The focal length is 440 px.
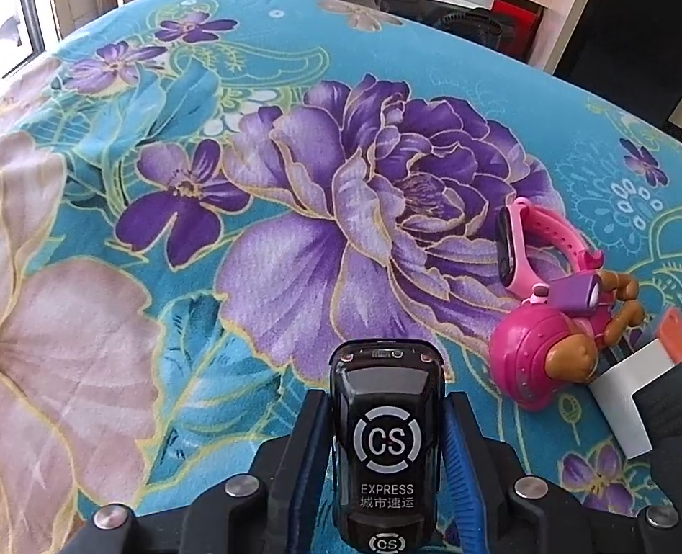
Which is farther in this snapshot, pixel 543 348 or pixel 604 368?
pixel 604 368

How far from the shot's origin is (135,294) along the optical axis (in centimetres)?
17.7

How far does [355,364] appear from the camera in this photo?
116 millimetres

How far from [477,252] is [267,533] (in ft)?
0.565

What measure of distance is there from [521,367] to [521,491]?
7.9cm

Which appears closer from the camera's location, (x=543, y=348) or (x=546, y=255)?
(x=543, y=348)

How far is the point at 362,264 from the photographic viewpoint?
196 mm

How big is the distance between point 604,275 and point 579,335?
3.9 centimetres

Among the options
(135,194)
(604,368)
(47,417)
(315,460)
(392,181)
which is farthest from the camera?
(392,181)

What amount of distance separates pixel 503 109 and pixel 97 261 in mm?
267

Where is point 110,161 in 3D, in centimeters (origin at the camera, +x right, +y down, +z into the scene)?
(-11.9, -5.9, 20.0)

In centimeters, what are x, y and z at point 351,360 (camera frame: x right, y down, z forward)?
(0.3, 2.2, 11.8)

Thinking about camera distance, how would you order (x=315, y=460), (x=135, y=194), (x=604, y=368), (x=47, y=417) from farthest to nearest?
(x=135, y=194), (x=604, y=368), (x=47, y=417), (x=315, y=460)

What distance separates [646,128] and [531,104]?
0.119 meters

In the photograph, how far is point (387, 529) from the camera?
0.113m

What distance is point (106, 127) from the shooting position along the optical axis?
0.741 ft

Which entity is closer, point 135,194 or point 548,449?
point 548,449

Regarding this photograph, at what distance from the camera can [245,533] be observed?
71mm

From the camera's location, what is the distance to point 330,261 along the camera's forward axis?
195 mm

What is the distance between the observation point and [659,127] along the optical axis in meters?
0.984

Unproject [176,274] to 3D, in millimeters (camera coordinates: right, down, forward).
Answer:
(-72, -1, 185)

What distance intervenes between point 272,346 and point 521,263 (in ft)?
0.377

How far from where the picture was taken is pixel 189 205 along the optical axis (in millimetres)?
200
